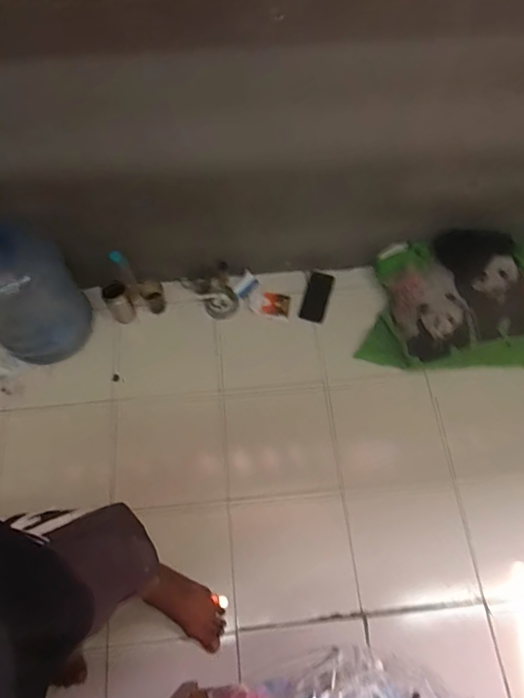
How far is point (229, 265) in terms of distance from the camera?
145.9cm

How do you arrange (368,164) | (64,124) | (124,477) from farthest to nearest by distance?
(124,477) → (368,164) → (64,124)

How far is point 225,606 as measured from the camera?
45.36 inches

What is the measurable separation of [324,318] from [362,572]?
691mm

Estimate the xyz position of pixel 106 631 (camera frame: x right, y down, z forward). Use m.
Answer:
(-0.366, 0.663, 1.149)

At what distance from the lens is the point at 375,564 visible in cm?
117.9

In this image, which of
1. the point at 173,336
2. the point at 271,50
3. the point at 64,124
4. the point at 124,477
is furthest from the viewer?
the point at 173,336

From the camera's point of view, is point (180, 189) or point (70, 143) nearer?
point (70, 143)

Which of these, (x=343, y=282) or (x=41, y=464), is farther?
(x=343, y=282)

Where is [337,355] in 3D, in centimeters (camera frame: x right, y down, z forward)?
(21.9, 1.9, 141.5)

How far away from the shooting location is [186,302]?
146.3 centimetres

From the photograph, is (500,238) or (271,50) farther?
(500,238)

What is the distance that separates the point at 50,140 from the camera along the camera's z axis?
102.7 cm

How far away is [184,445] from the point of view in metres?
1.316

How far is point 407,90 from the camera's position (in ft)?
3.212

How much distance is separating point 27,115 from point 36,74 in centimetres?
10.0

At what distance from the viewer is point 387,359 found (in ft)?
4.481

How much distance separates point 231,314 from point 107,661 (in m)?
0.923

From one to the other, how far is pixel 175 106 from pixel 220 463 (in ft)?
2.794

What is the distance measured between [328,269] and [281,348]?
0.293 metres

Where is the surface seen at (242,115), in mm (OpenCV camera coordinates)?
(-39, -485, 1014)

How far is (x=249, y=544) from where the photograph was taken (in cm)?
125.1

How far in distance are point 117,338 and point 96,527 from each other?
0.849m
